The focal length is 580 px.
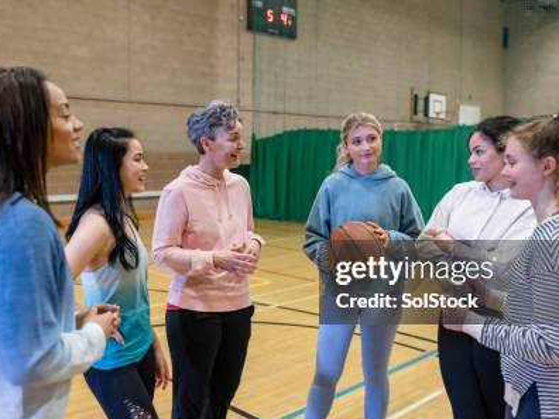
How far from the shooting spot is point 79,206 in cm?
172

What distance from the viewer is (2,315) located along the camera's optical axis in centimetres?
94

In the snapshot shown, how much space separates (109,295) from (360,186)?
3.82 ft

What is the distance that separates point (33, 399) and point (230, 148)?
128cm

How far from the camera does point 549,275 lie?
133 centimetres

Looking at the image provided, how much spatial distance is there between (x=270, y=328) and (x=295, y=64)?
8.61 m

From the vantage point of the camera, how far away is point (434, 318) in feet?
12.9

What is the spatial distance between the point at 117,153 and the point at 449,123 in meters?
15.8

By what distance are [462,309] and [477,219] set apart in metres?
0.32

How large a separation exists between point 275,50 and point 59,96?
447 inches

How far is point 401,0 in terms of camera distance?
47.5 feet

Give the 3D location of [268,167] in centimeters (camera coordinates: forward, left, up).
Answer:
(1171, 22, 86)

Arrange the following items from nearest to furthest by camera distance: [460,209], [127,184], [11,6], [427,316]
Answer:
[127,184] < [460,209] < [427,316] < [11,6]

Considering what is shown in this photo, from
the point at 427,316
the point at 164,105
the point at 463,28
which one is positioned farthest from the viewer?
the point at 463,28

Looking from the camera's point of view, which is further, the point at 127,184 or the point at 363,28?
the point at 363,28

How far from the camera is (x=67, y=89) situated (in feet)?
30.1

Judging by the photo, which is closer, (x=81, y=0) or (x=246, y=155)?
(x=81, y=0)

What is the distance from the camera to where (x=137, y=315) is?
1778 mm

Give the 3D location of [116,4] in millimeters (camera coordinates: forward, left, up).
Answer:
(9736, 2828, 3551)

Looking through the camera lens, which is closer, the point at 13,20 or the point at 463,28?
the point at 13,20

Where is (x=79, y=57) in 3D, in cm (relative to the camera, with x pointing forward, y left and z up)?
(934, 332, 254)

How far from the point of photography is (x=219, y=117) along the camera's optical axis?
2.13 meters

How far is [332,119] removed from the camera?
1300cm
